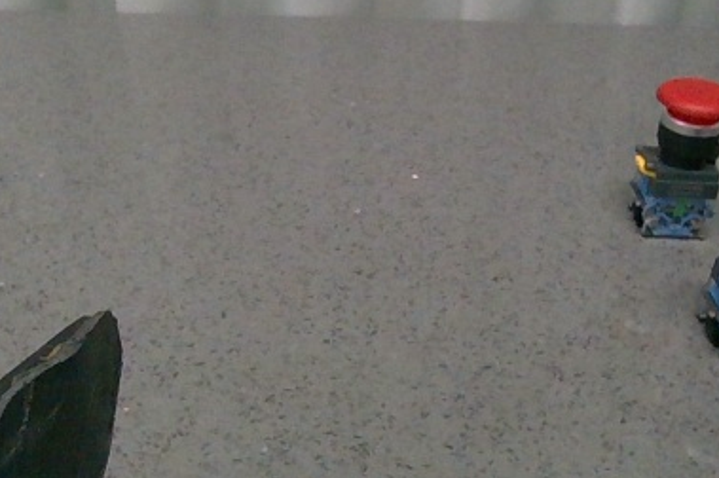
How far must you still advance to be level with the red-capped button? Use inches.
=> 10
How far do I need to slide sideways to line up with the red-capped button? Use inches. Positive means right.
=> 6
